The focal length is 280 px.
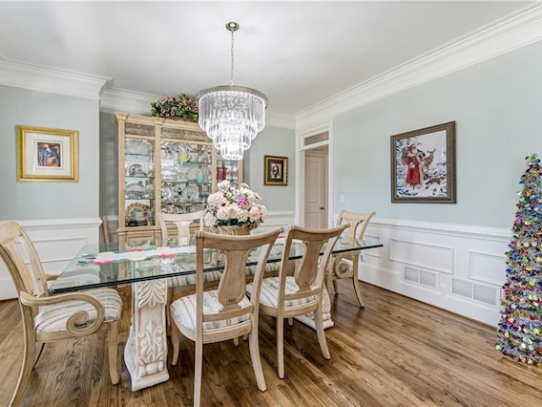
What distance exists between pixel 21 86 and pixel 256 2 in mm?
2873

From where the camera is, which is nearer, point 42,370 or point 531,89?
point 42,370

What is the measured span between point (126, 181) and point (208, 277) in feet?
7.71

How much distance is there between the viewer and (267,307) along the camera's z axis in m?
1.94

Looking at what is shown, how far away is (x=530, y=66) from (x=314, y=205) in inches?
160

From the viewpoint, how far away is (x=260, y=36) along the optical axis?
2568mm

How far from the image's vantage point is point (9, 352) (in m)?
2.03

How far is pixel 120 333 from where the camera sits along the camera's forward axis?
239 centimetres

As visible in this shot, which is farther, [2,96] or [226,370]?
[2,96]

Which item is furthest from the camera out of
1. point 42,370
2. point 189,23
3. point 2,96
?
point 2,96

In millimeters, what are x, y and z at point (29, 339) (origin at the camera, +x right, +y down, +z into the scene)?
(-1319, 741, 1479)

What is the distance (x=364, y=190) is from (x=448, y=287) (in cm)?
150

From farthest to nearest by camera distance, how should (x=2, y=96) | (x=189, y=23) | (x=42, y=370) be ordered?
(x=2, y=96) > (x=189, y=23) > (x=42, y=370)

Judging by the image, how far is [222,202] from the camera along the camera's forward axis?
221 centimetres

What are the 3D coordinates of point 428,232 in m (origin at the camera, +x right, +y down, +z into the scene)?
(1.72, 0.32, 3.18)

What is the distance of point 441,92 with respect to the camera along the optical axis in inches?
121

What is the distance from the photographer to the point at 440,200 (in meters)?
3.05

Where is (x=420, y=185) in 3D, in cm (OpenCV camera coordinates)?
(167, -20, 324)

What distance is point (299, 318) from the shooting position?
2.74 meters

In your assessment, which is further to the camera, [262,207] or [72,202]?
[72,202]

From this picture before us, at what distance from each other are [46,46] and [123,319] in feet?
9.07

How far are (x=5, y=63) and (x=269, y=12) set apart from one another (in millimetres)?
2919

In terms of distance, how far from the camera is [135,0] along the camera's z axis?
206 centimetres
